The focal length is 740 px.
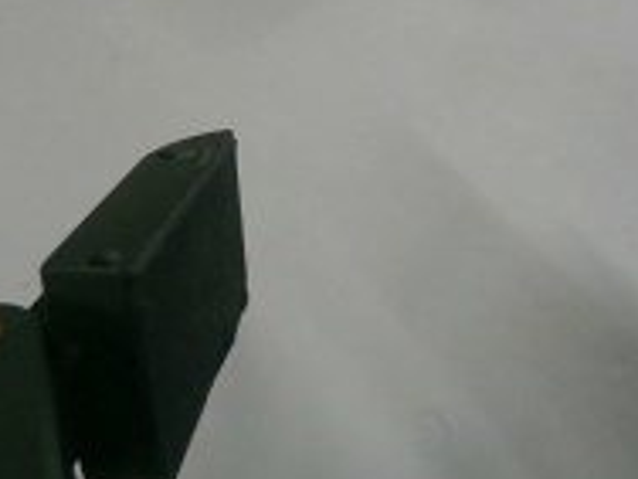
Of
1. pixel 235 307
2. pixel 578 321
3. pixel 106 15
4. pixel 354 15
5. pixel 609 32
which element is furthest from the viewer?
pixel 106 15

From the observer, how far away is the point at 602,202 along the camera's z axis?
13.1 cm

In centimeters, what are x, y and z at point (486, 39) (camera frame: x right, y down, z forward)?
(3.7, -4.4, 15.7)

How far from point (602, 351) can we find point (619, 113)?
49 mm

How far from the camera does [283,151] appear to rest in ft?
0.527

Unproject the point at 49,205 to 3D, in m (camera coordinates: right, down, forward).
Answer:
(-0.060, -0.008, 0.175)

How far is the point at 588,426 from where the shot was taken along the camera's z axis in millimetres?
115

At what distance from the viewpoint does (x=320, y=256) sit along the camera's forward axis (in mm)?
146

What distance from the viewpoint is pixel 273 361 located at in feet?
0.455

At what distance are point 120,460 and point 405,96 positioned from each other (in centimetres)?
10.1

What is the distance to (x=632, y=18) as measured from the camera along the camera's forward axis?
0.483ft

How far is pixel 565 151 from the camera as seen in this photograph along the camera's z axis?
138 mm

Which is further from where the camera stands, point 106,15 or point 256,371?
point 106,15

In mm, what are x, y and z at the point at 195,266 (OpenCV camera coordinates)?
(-14, 3, 87)

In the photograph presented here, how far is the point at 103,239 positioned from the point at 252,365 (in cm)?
6.7

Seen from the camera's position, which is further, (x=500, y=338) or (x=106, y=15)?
(x=106, y=15)

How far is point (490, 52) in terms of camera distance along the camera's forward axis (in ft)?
0.509

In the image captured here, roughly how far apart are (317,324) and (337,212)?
2.4 cm

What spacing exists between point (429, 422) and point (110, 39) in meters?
0.131

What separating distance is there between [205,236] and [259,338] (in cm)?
5.5

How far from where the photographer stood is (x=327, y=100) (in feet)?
0.537

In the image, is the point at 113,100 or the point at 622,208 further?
the point at 113,100

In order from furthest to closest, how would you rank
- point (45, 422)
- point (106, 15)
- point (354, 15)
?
point (106, 15) > point (354, 15) > point (45, 422)
